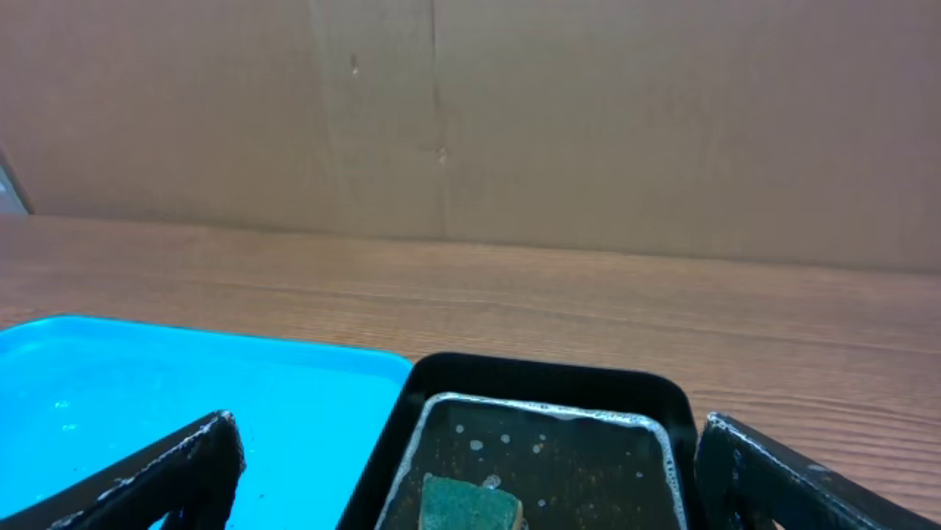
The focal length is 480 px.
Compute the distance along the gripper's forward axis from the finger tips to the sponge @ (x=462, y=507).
0.104 m
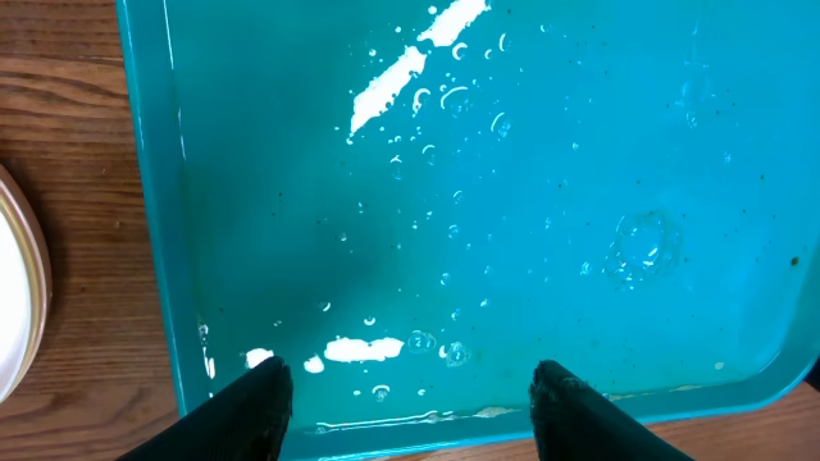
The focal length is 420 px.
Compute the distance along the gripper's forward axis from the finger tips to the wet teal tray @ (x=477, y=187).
0.136 m
